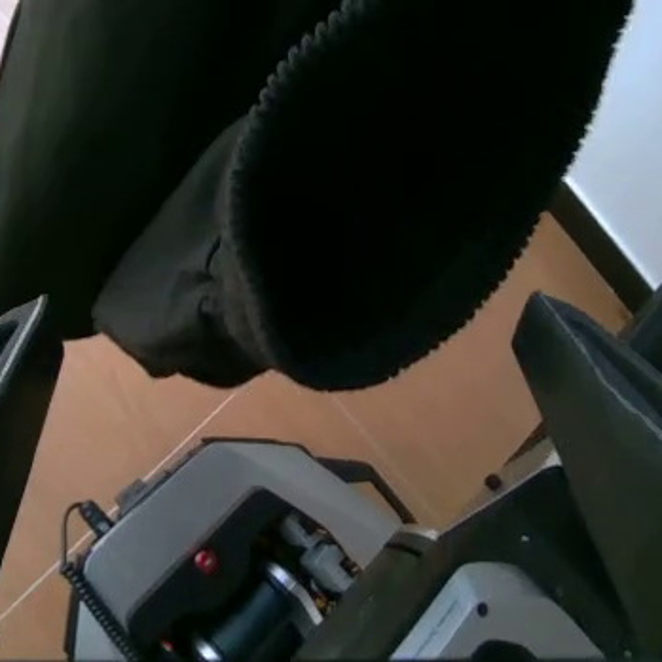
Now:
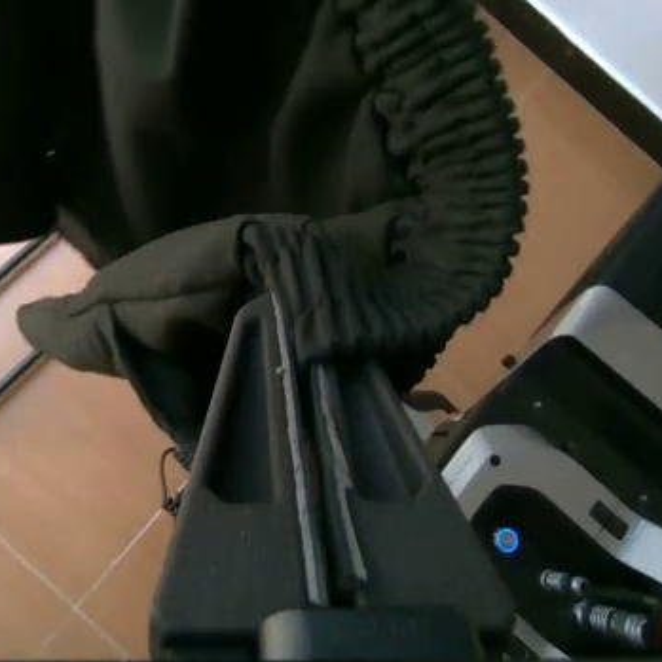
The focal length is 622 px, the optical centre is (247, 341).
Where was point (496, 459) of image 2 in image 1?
[482, 608]
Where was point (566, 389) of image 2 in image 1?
[556, 525]
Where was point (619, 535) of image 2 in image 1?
out of view
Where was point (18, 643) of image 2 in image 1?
out of view
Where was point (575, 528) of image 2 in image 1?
out of view
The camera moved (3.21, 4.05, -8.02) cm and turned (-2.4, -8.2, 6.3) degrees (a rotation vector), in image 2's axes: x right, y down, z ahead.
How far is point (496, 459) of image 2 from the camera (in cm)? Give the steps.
Same point in image 1: (482, 608)
Lens distortion: small
With the camera's turn undone = (482, 608) rotated by (2.4, 8.2, -6.3) degrees = (614, 562)
Parallax in x = 614 − 496 = 118 px
Pixels from centre = 614 − 247 = 367 px
Depth = (focal length × move right − pixels from centre × move ahead) / parallax = (622 × 3.21 − 367 × (-8.02)) / 118 = (1996.62 − (-2943.34)) / 118 = 4939.96 / 118 = 41.9 cm
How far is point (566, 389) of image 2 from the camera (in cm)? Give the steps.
Same point in image 1: (556, 525)
Lens distortion: small
With the camera's turn undone = (556, 525) rotated by (2.4, 8.2, -6.3) degrees = (691, 469)
Parallax in x = 691 − 566 = 125 px
Pixels from centre = 691 − 247 = 444 px
Depth = (focal length × move right − pixels from centre × move ahead) / parallax = (622 × 3.21 − 444 × (-8.02)) / 125 = (1996.62 − (-3560.88)) / 125 = 5557.5 / 125 = 44.5 cm
